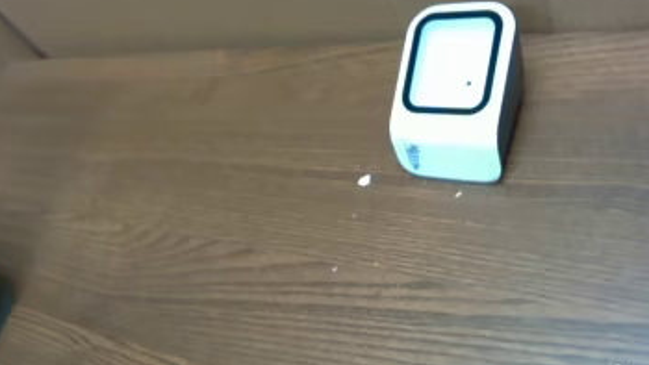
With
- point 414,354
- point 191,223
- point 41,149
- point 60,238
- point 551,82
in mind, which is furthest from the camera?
point 41,149

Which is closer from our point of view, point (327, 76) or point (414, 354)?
point (414, 354)

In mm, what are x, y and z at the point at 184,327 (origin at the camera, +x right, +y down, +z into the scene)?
(-132, 137, 555)

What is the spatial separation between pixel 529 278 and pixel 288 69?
371 mm

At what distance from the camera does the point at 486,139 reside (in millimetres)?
461

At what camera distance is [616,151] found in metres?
0.47

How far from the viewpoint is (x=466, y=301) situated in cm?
45.5

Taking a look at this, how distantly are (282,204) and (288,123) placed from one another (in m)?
0.10

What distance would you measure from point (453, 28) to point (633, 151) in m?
0.17

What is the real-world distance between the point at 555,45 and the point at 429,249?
220 mm

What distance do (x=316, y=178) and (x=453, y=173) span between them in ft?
0.46

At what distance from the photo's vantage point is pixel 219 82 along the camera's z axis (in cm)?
73.5

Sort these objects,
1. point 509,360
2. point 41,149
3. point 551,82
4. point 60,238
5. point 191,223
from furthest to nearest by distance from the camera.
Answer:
point 41,149
point 60,238
point 191,223
point 551,82
point 509,360

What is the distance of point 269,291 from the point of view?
1.759 ft

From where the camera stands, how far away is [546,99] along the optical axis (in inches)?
20.64

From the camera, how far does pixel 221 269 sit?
0.57m

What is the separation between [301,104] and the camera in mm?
651

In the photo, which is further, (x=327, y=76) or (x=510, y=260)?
(x=327, y=76)

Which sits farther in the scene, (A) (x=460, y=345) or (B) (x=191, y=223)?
(B) (x=191, y=223)

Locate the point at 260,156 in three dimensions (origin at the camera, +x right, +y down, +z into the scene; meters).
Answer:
(-0.068, -0.026, 0.635)

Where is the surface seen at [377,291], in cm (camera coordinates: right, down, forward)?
(4.3, 9.0, 49.1)

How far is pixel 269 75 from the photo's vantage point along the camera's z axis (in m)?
0.70

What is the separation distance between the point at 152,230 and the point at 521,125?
0.39 metres
